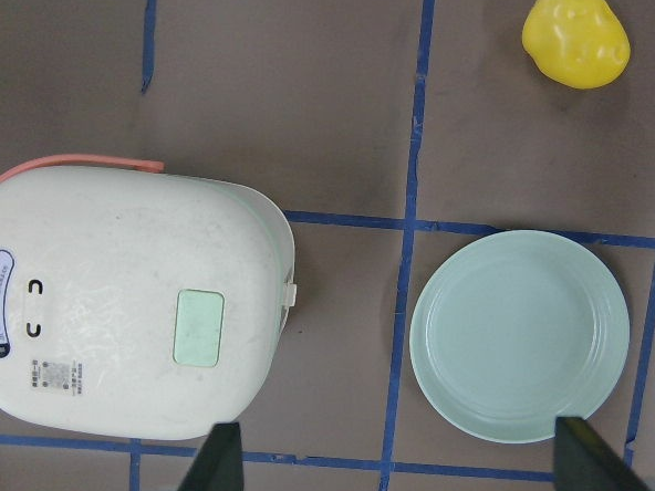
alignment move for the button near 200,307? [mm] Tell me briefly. Approximately 102 millimetres left and 10 millimetres up.
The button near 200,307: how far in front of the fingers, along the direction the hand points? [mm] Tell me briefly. 136 millimetres more.
